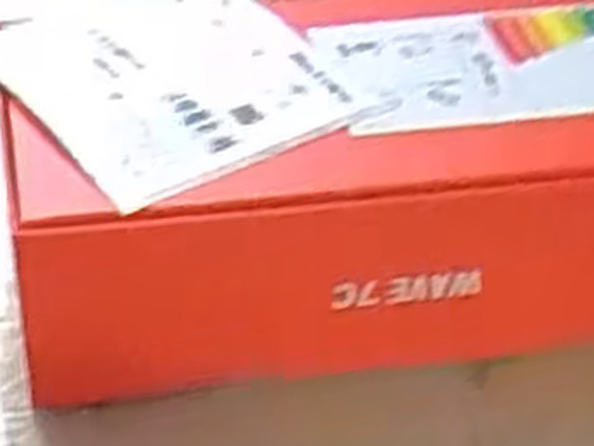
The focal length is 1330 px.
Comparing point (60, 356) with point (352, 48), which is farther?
point (352, 48)

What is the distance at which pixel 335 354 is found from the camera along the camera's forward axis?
0.326 m

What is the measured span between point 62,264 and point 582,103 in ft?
0.429

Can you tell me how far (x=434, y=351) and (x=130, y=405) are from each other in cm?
7.6

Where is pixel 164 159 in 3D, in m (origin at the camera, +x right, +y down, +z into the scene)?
(-0.030, -0.014, 0.302)

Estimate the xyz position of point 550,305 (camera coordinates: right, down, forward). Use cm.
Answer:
(6.1, 2.0, 32.8)

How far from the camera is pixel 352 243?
0.999 feet

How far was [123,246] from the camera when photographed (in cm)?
29.1

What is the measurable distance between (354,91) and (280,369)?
7.0 centimetres

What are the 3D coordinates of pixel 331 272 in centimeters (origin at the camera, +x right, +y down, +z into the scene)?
(0.8, 1.1, 30.8)

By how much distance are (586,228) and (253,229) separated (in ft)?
0.255

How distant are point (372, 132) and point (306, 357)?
0.057m

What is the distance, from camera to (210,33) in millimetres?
341

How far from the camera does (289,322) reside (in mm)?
315

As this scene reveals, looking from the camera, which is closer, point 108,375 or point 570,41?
point 108,375

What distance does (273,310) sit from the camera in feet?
1.022

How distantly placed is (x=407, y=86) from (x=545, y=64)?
37mm

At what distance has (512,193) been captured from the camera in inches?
11.98

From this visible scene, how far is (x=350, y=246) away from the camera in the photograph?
30.5 cm

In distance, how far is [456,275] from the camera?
31.6 cm

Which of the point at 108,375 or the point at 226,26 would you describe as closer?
the point at 108,375
